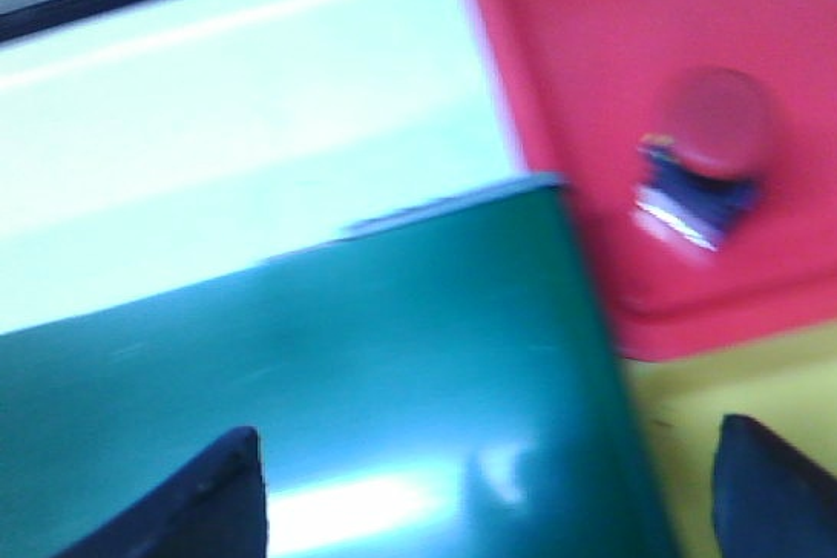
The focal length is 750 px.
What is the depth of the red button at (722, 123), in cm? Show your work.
True span: about 3.7 cm
Edge pixels: (662, 118), (777, 129)
Span in pixels = sqrt((777 - 662)^2 + (129 - 118)^2) = 116 px
Distance = focal length * true span / span in pixels = 750 * 3.7 / 116 = 23.9 cm
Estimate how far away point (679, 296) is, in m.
0.312
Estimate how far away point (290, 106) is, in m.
0.359
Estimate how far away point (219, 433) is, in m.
0.250
